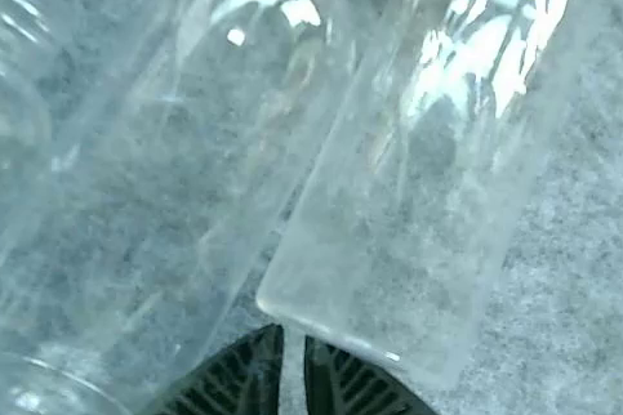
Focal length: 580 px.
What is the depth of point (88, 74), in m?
0.127
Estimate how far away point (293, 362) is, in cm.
13.1
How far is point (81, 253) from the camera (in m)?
0.124
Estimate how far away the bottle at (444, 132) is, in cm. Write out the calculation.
Actual size ≈ 5.0 cm
Edge pixels: (349, 91), (535, 171)
Size in the image = √((535 − 349)² + (171 − 91)²) = 202 px
Depth = focal length × actual size / size in the image = 580 × 5.0 / 202 = 14.4 cm
